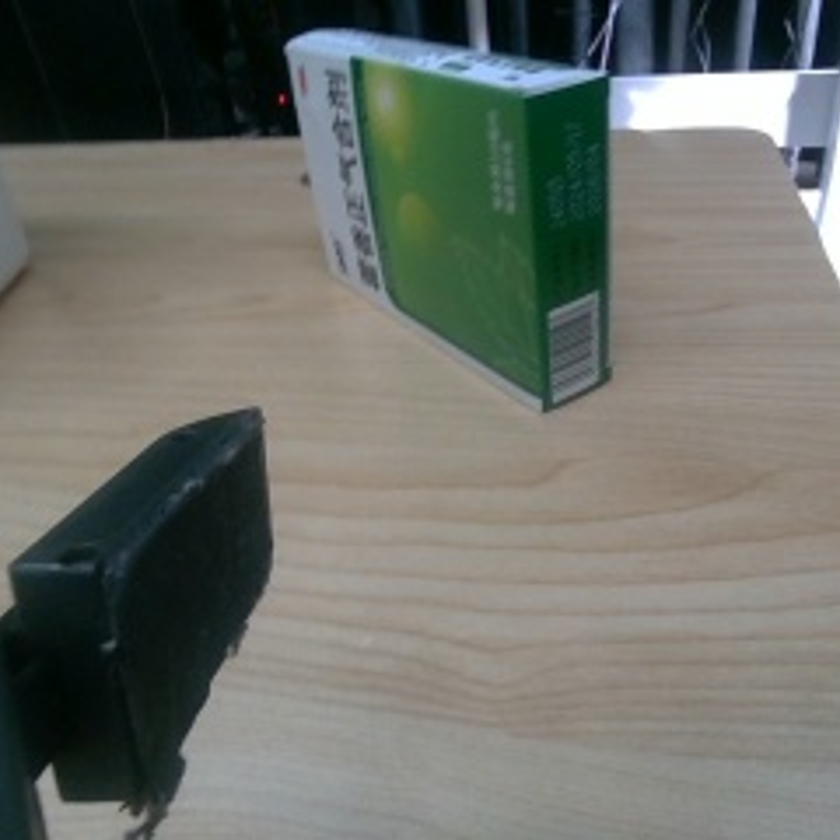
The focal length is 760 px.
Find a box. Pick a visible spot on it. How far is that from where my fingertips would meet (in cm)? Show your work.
Where the fingertips would meet: pixel (549, 463), depth ≈ 11.2 cm
Box: pixel (456, 134), depth ≈ 20.6 cm
Forward = object depth - fingertip depth = 20.6 - 11.2 = 9.4 cm
Right of the fingertips ≈ -1.8 cm
Down from the fingertips ≈ -8.4 cm
Straight-line distance = √(forward² + right² + down²) = √(9.4² + (-1.8)² + (-8.4)²) = 12.7 cm
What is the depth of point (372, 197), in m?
0.258
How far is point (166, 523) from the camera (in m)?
0.069
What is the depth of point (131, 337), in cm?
28.9
